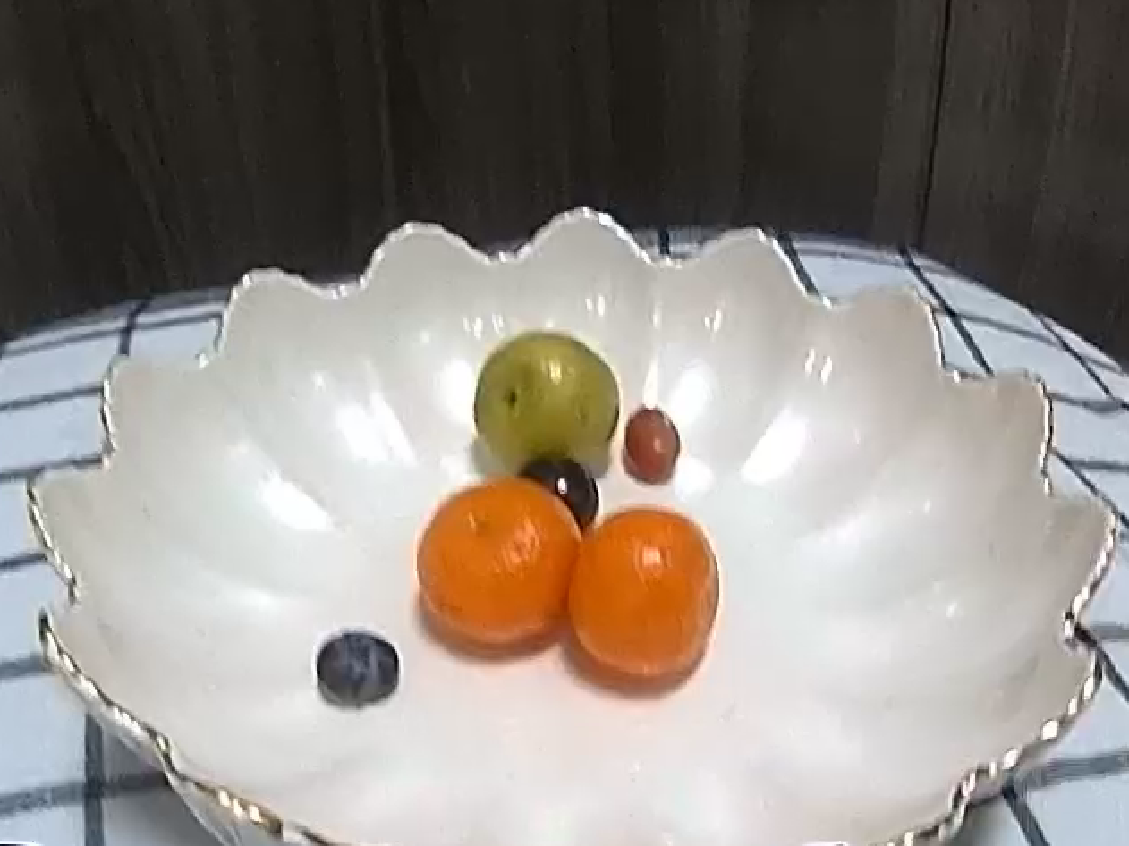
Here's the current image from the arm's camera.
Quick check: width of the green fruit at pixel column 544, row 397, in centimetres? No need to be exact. 5 centimetres.
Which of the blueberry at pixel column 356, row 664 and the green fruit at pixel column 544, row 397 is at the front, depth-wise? The blueberry.
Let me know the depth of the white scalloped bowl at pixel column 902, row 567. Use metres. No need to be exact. 0.31 metres.
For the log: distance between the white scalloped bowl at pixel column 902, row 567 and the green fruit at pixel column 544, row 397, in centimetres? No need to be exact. 12 centimetres.
